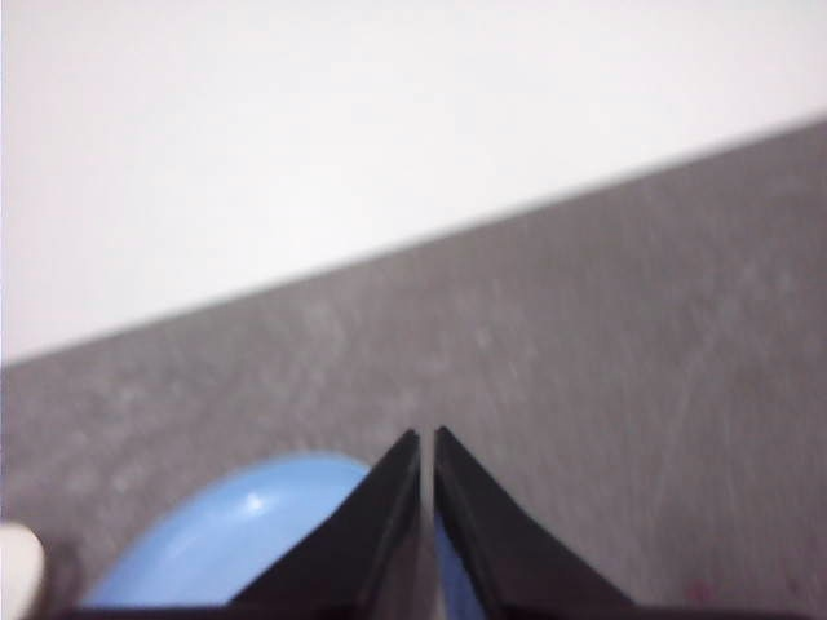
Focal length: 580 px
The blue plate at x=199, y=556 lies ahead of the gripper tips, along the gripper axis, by 7.3 in.
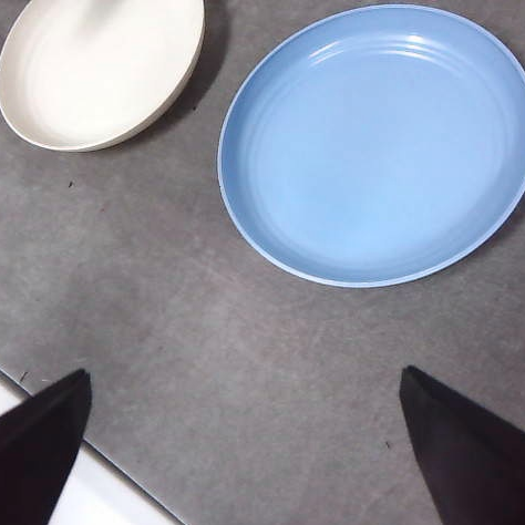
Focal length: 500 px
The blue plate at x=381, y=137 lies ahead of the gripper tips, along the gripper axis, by 9.6 in.
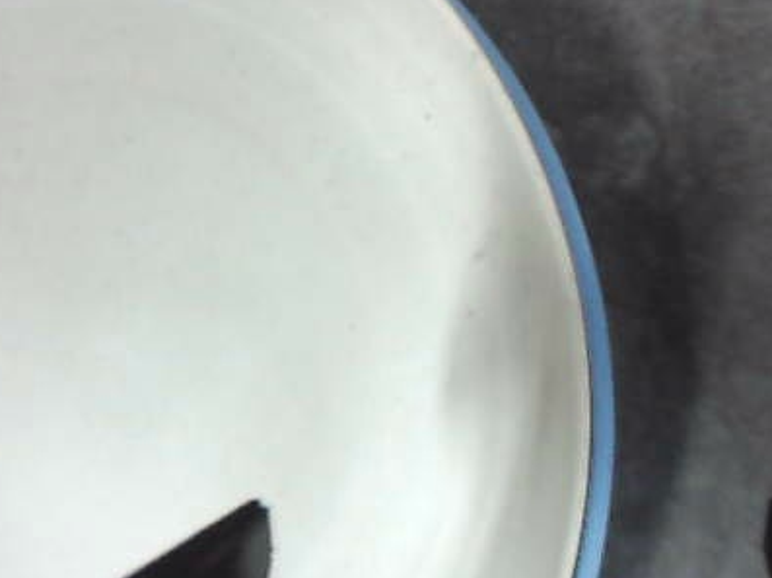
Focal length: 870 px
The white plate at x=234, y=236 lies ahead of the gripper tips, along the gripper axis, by 2.6 in.
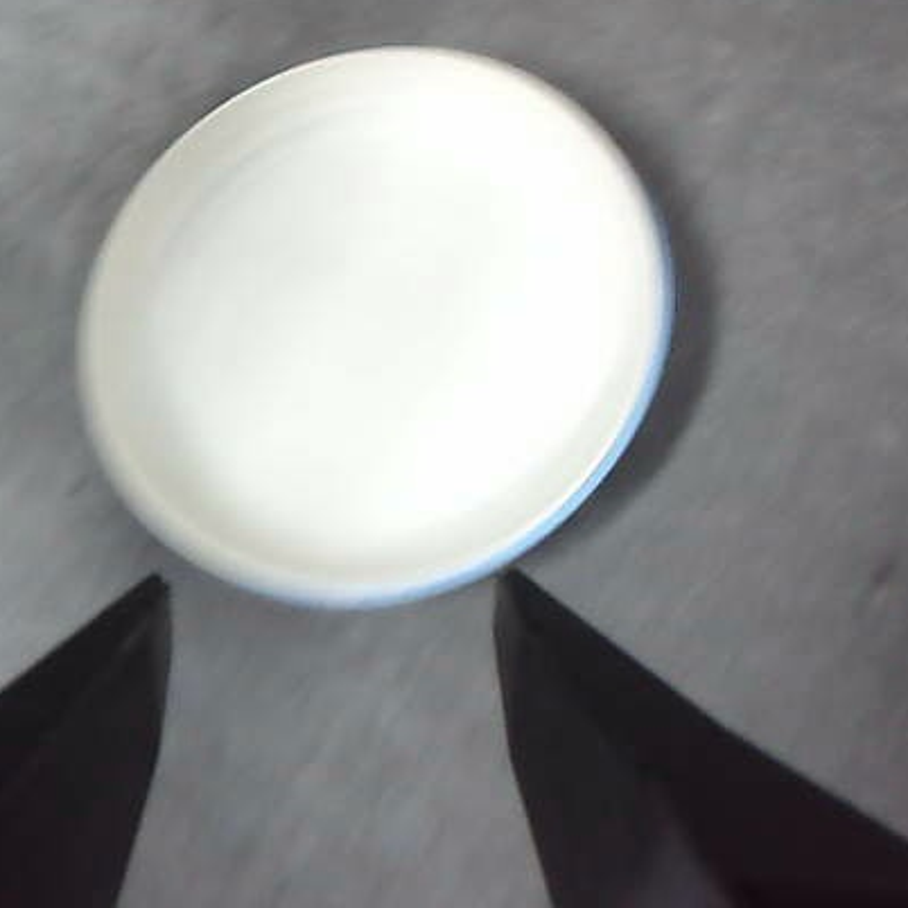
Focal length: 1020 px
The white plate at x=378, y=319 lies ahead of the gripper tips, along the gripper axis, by 9.6 in.
